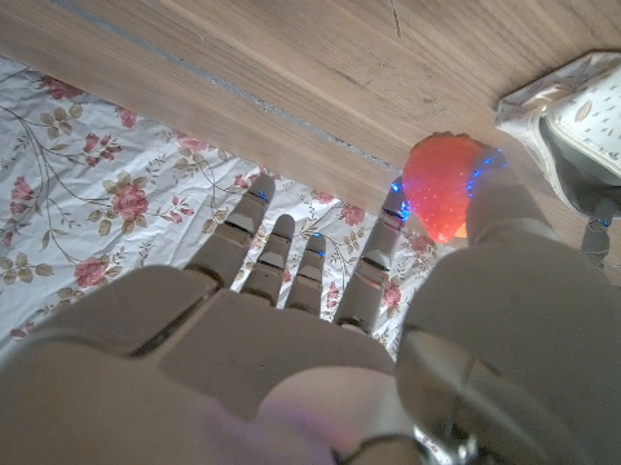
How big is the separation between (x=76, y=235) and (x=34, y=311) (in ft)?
0.417

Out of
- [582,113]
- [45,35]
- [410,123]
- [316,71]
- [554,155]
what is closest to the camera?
[582,113]

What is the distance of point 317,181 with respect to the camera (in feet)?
1.906

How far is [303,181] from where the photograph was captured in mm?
612

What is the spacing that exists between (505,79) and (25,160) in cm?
66.0

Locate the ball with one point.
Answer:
(445, 187)

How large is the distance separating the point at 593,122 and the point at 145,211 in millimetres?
603

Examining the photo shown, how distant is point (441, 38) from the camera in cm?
19.1

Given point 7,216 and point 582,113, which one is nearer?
point 582,113

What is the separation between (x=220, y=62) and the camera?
301mm

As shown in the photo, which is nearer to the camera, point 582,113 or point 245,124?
point 582,113

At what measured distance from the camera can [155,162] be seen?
1.806 ft

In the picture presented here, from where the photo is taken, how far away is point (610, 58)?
0.530ft

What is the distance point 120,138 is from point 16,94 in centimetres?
14.5

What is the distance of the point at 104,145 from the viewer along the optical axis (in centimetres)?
52.6

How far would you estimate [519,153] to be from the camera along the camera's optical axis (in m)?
0.282

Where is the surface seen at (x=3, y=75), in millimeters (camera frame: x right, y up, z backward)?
(-471, 223, -492)

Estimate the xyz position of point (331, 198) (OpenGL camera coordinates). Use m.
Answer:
(0.051, 0.072, -0.663)
